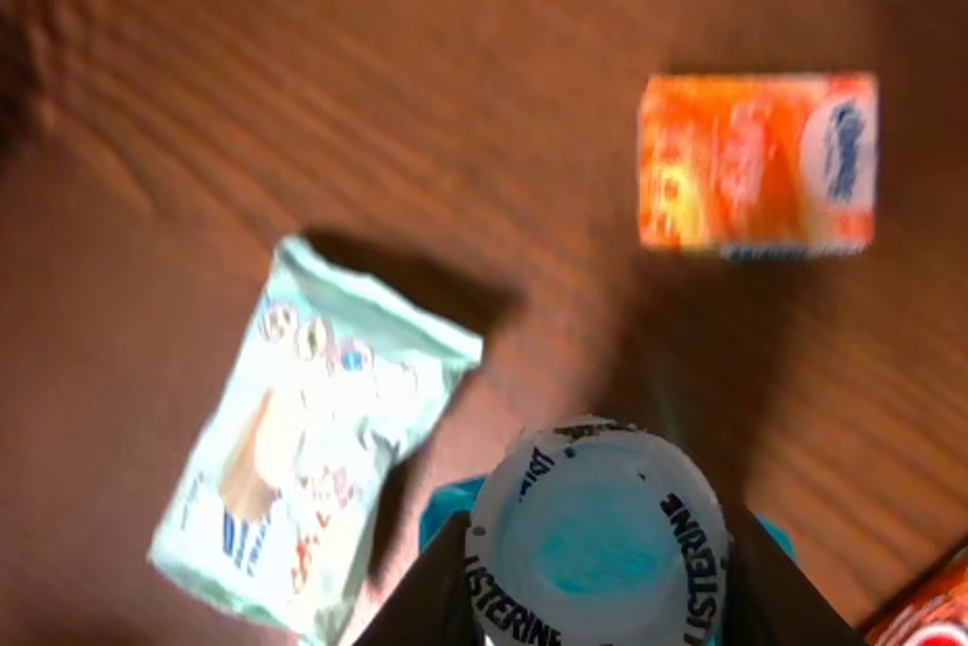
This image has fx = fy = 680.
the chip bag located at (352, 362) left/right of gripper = left
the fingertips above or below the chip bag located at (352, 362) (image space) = below
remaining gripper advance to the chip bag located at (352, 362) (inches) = 4.5
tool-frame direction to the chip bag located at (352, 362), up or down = down
